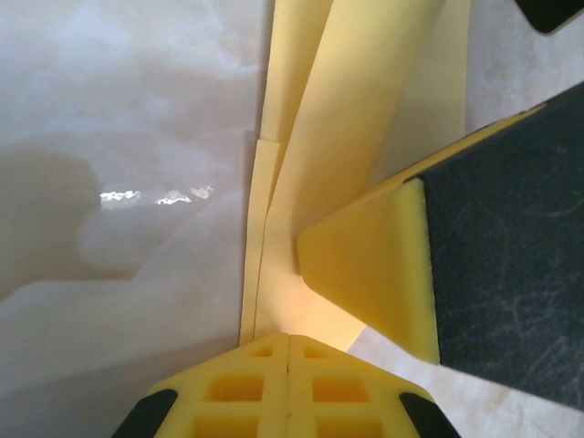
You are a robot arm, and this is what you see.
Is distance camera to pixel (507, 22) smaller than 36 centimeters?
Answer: Yes.
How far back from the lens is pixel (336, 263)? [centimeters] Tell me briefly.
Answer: Roughly 8 centimeters from the viewpoint.
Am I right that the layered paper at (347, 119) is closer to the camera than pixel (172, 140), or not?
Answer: No.
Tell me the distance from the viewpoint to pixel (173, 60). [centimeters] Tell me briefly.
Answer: Somewhere near 7 centimeters.
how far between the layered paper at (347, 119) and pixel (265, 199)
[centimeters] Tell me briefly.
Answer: 4 centimeters
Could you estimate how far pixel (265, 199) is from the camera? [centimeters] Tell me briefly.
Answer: Around 9 centimeters.
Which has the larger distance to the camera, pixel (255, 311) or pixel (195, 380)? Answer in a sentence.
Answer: I'd go with pixel (255, 311).
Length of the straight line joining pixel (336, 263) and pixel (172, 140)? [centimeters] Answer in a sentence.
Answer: It's about 4 centimeters.
